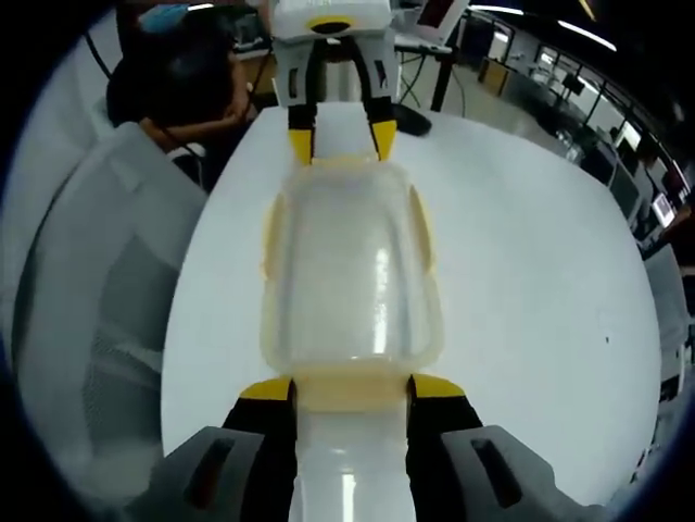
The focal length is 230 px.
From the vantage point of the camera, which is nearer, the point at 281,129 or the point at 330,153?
the point at 330,153

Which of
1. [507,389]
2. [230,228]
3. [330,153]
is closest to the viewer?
[507,389]

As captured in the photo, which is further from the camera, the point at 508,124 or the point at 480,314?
the point at 508,124

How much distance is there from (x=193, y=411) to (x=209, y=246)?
0.174m

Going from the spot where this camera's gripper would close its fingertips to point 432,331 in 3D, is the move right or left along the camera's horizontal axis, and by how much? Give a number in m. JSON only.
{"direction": "right", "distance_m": 0.060}

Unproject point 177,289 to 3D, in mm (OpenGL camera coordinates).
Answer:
(-185, -25, -195)

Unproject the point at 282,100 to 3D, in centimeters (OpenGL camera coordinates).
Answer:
(-5.8, 14.1, -15.3)

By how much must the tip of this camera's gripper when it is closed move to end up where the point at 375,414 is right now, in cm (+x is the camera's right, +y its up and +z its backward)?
(0.8, -6.2, -2.7)

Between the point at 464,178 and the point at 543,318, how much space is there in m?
0.216

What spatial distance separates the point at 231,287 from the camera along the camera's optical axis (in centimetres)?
20.0

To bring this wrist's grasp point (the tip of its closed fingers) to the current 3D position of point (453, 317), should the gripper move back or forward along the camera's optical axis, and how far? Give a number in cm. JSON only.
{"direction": "forward", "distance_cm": 6.6}

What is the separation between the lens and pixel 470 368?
0.562ft

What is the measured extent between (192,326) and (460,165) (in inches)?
15.96

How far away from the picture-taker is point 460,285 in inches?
8.22

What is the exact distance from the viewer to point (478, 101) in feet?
7.622

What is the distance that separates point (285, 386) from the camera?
9.1 centimetres

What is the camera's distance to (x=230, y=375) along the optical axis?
0.162 m

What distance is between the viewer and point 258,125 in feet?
1.123

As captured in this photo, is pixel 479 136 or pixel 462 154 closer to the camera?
pixel 462 154

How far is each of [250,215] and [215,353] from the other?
153mm

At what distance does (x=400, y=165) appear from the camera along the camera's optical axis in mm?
287

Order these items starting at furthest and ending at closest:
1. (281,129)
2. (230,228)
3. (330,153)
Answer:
(281,129) > (330,153) > (230,228)

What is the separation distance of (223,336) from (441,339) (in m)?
0.193

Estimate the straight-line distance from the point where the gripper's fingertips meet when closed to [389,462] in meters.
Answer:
0.105

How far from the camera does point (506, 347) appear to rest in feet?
0.587

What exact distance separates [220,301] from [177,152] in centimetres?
60.8

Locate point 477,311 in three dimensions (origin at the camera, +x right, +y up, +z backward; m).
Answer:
(0.122, -0.043, -0.196)
